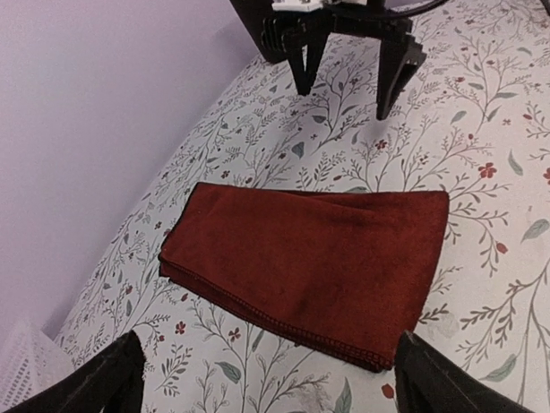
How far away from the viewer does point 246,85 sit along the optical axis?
0.650 meters

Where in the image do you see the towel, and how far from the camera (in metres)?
(315, 258), 0.261 metres

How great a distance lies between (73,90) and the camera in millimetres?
474

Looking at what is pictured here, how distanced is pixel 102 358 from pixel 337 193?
0.255 metres

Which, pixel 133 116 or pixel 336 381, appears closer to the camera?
pixel 336 381

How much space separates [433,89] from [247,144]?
28.7cm

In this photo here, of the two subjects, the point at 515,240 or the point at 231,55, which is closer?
the point at 515,240

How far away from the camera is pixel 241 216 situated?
0.347m

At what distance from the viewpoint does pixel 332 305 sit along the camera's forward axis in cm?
22.6

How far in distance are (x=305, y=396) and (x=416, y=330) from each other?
3.79 inches

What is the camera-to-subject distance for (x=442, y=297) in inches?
7.60

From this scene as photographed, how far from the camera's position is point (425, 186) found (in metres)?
0.257

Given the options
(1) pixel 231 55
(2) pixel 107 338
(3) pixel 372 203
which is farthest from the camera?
(1) pixel 231 55

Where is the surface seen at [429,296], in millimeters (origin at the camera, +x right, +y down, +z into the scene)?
(114, 66, 199)

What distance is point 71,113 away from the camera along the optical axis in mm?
479

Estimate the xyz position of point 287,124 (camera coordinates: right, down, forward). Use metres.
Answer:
(0.020, -0.122, 0.447)

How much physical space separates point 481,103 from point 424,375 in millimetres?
313

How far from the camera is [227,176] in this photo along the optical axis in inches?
17.60
